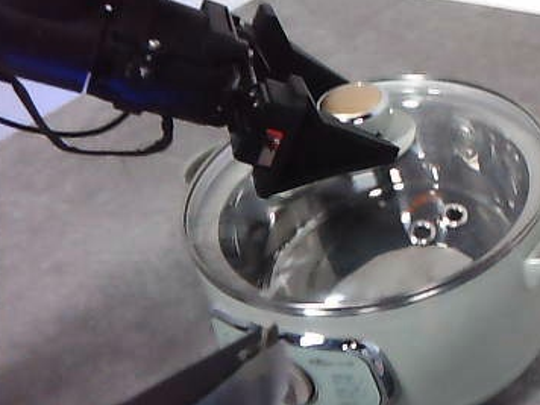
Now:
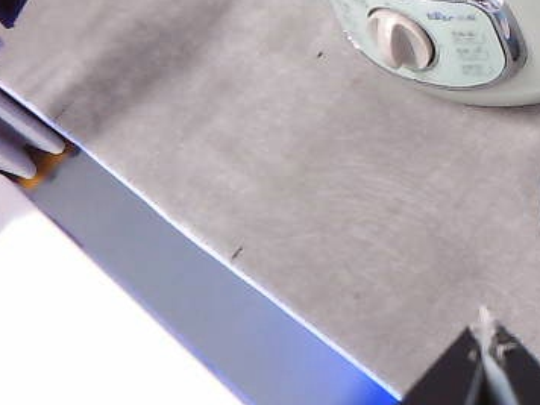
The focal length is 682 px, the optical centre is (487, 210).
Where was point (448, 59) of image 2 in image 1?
[326, 397]
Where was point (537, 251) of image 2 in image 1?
out of view
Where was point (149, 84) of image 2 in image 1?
out of view
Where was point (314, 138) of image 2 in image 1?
out of view
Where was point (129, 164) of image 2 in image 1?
out of view
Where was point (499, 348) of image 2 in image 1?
on the gripper
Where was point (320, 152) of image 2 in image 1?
out of view
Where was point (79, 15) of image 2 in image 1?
out of view
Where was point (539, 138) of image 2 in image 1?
out of view
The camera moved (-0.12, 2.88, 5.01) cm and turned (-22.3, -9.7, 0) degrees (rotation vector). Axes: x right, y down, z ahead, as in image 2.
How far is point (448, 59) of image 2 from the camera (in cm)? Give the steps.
Match in image 1: (326, 397)
Lens distortion: small
With the camera's turn undone = (326, 397) rotated by (22.3, 9.7, 0) degrees = (448, 125)
Parallax in y = 125 − 59 = 66 px
Pixels from centre = 125 − 210 = -85 px
Depth = (focal length × move down − pixels from centre × move ahead) / parallax = (682 × 2.88 − (-85) × 5.01) / 66 = (1964.16 − (-425.85)) / 66 = 2390.01 / 66 = 36.2 cm
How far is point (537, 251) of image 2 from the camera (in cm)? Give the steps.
Match in image 1: out of view, so can't triangulate
Depth by eye ≈ 38.5 cm
